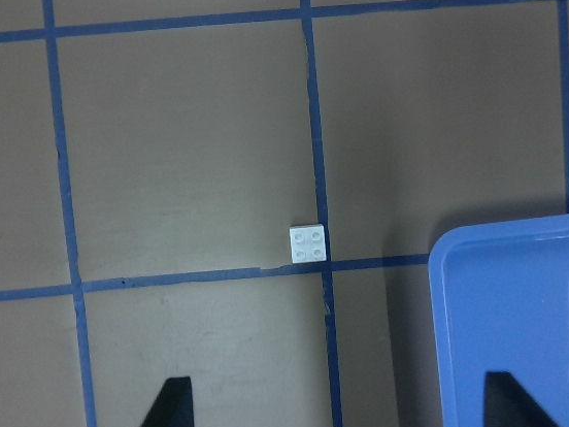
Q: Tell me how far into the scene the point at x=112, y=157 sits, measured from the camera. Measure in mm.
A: Roughly 460 mm.
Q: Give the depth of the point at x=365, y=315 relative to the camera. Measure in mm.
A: Roughly 466 mm.
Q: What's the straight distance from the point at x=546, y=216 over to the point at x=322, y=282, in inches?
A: Roughly 9.0 in.
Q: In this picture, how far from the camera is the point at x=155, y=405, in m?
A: Roughly 0.127 m.
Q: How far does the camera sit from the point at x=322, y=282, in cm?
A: Roughly 46.5 cm.
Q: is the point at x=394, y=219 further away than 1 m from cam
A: No.
